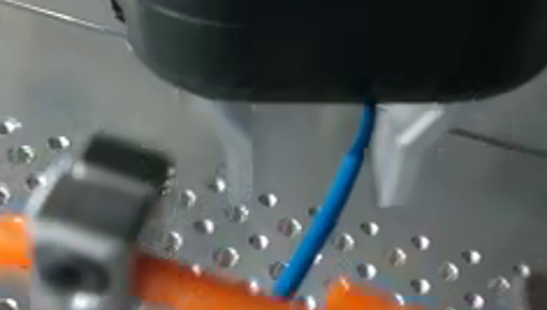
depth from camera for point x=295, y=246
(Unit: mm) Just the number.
253

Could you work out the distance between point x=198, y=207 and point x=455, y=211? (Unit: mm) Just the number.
104

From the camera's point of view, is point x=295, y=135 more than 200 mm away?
Yes.

